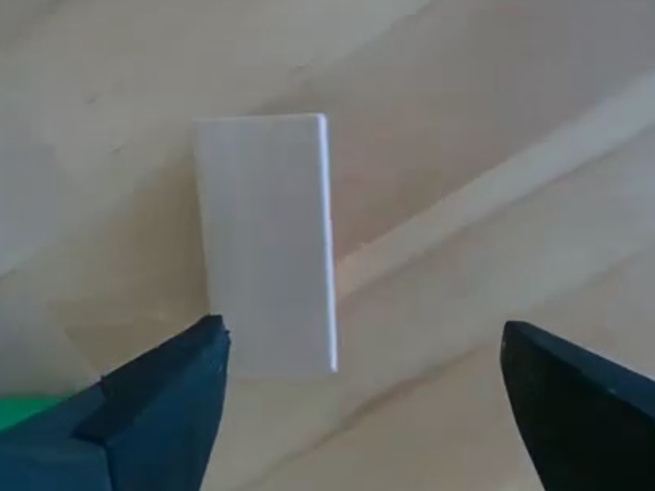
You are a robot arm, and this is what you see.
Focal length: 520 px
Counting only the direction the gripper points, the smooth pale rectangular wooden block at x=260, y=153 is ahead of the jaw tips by 2.3 centimetres.
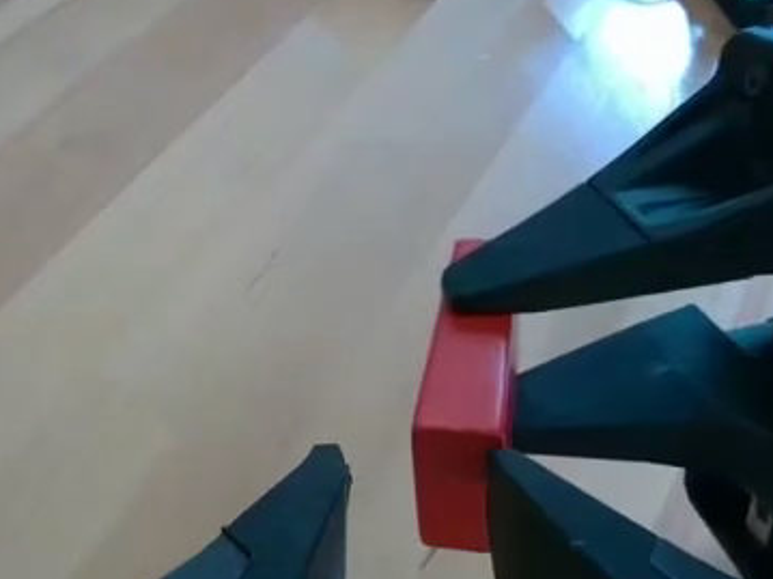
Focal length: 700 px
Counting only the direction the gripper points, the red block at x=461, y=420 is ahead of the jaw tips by 0.7 centimetres.
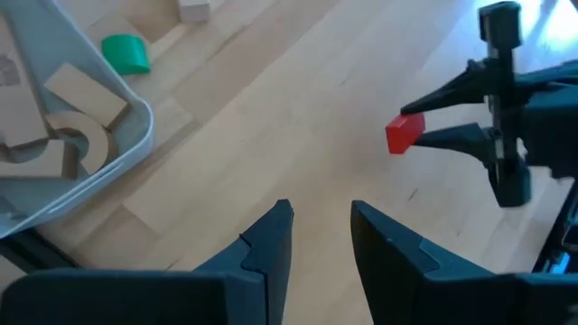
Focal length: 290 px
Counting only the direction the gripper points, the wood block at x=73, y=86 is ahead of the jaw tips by 16.1 centimetres.
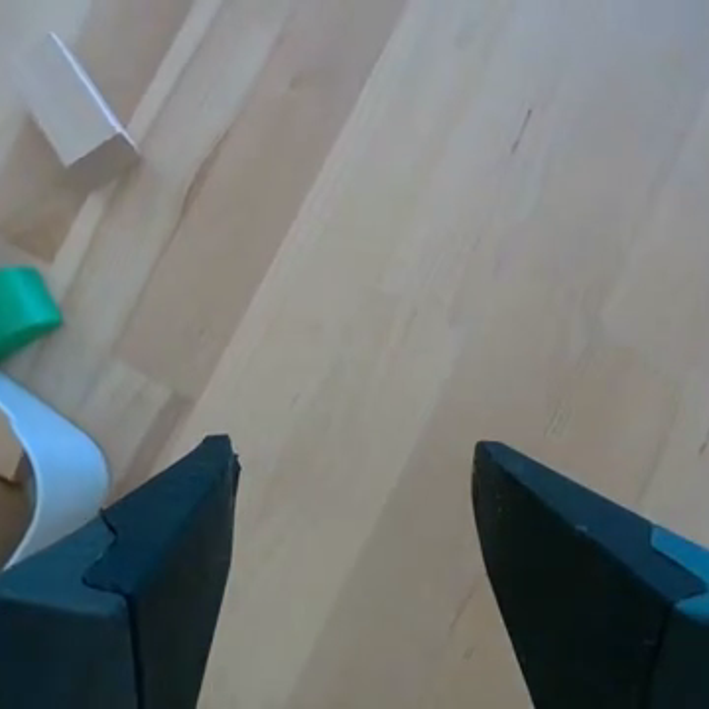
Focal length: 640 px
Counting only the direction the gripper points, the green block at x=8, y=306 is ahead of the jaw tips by 17.5 centimetres.
